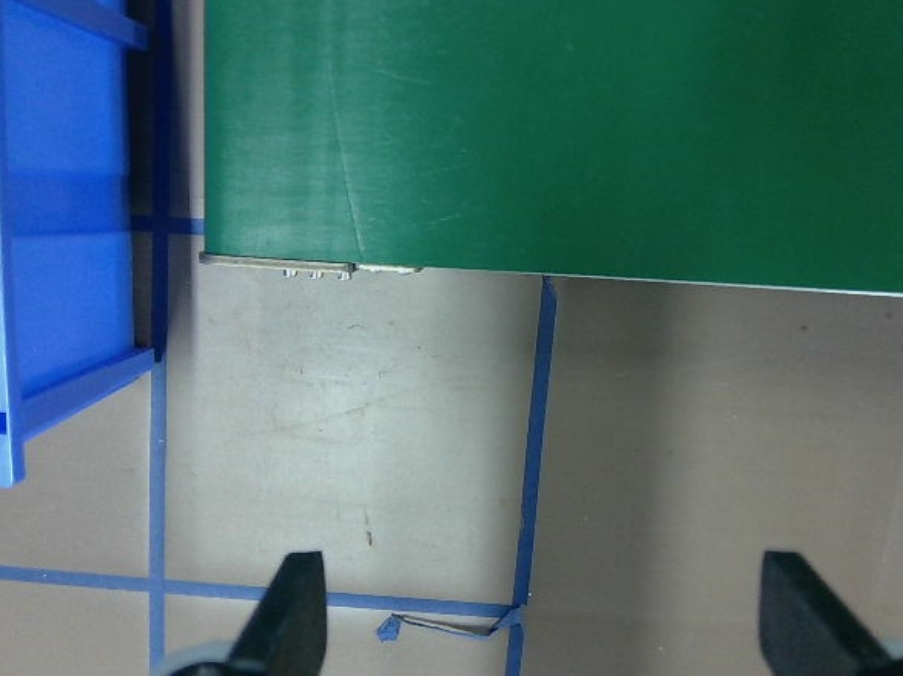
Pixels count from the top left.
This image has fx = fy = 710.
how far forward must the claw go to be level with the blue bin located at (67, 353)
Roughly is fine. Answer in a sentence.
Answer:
Along where the gripper points, the separation between its tips and the blue bin is 8 inches.
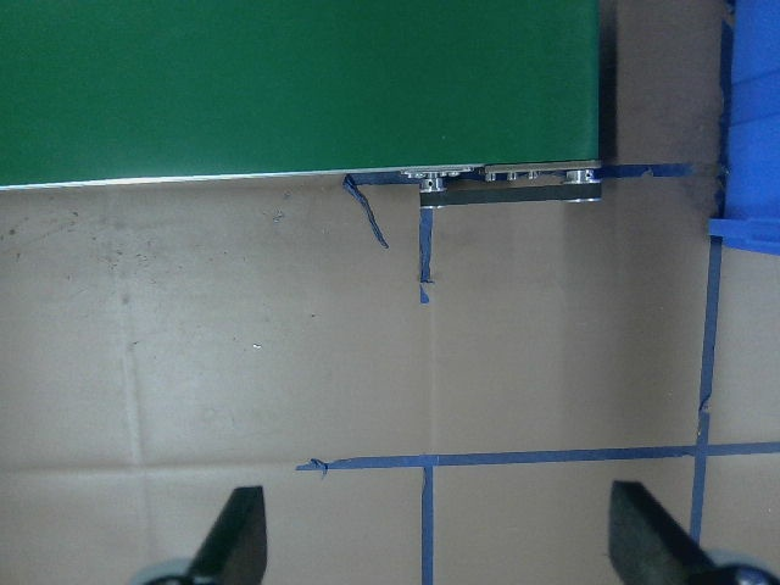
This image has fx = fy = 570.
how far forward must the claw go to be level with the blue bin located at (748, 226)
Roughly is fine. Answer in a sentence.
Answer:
Along where the gripper points, the separation between its tips and the blue bin is 10 inches.
